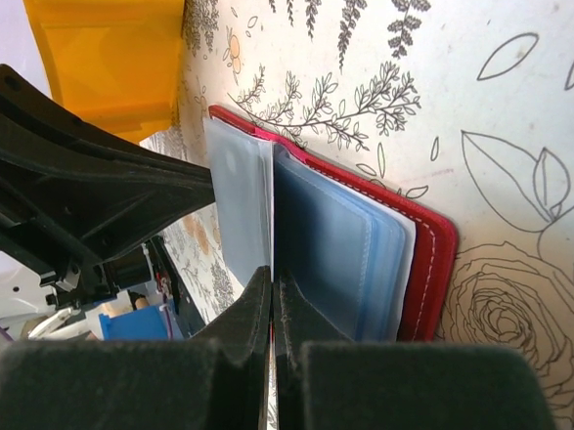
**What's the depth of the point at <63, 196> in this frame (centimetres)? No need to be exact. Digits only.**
19

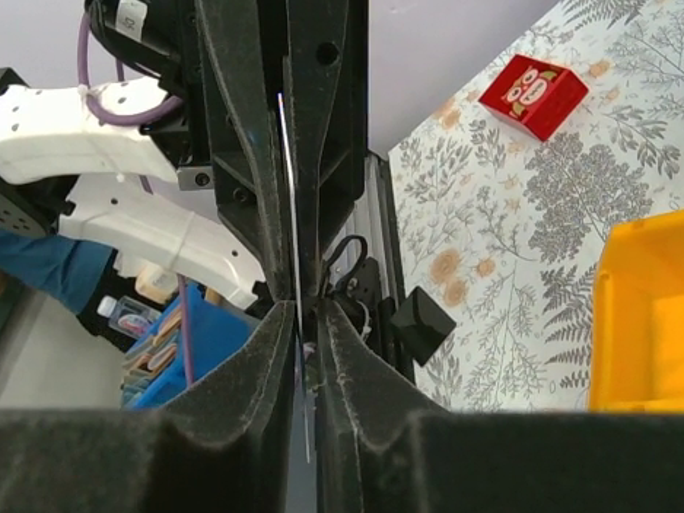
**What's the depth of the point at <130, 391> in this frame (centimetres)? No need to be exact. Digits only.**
83

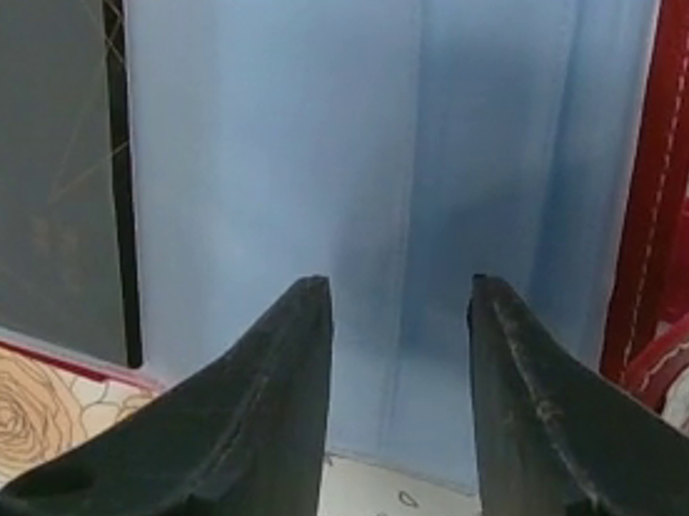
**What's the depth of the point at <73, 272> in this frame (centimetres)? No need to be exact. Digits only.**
18

